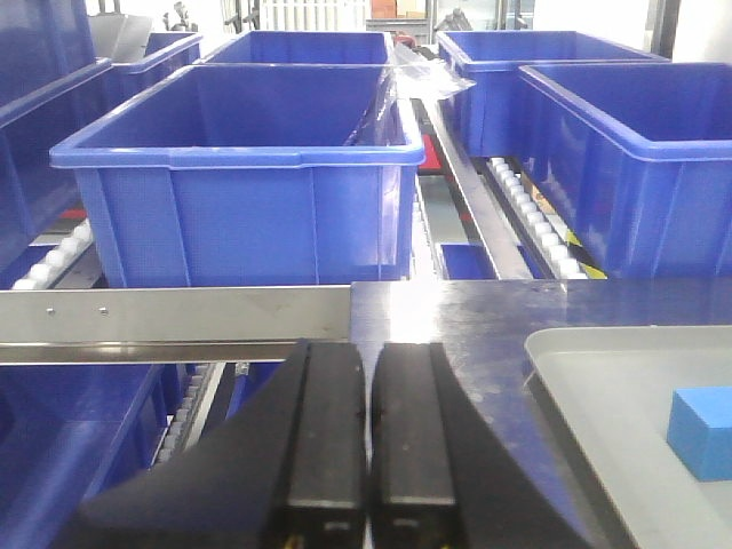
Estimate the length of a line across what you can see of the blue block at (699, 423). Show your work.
True size ≈ 4.9 cm
Edges: (699, 387), (699, 480)
Size in pixels = 480 - 387 = 93 px
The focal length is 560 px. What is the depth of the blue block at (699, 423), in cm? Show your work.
Depth = focal length * true size / size in pixels = 560 * 4.9 / 93 = 29.5 cm
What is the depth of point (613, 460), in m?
0.317
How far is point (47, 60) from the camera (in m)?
0.748
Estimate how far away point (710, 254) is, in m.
0.572
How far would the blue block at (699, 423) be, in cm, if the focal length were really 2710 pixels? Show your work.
Depth = focal length * true size / size in pixels = 2710 * 4.9 / 93 = 142.8 cm
